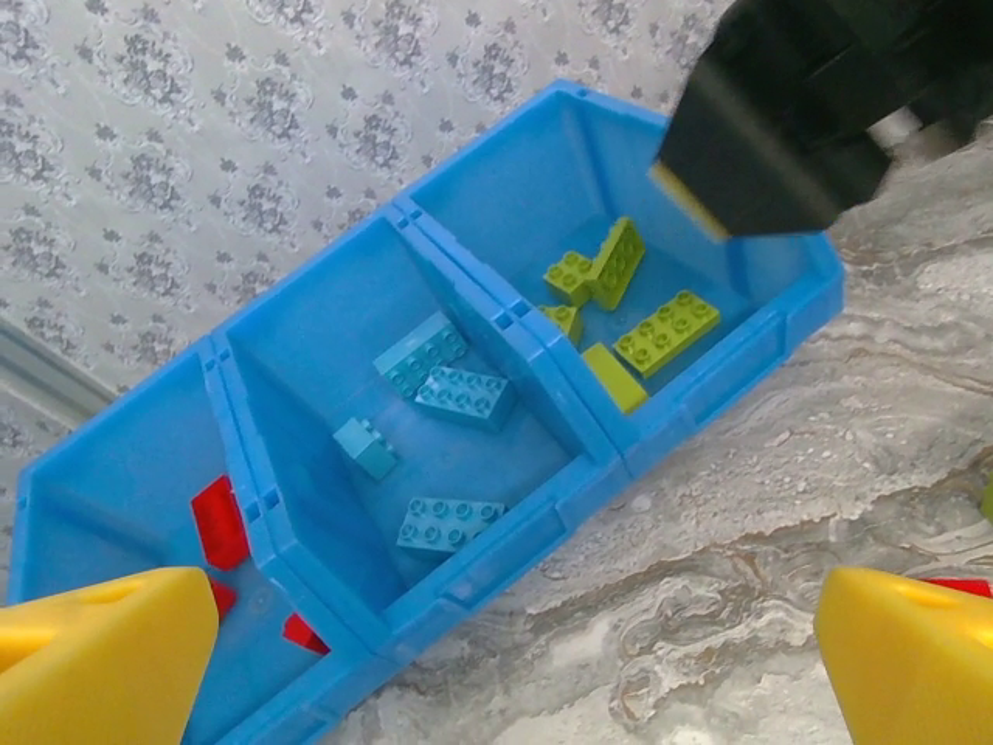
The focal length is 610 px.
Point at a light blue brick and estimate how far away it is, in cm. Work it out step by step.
Location: (360, 438)
Endpoints: (345, 423), (388, 472)
Apparent size = √((388 − 345)² + (472 − 423)²) = 65 px
Real size ≈ 4.4 cm
Depth = focal length × real size / apparent size = 610 × 4.4 / 65 = 41.3 cm
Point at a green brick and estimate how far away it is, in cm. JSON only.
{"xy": [685, 318], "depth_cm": 38.4}
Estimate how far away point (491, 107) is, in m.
0.537
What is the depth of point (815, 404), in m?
0.335
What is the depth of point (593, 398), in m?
0.293
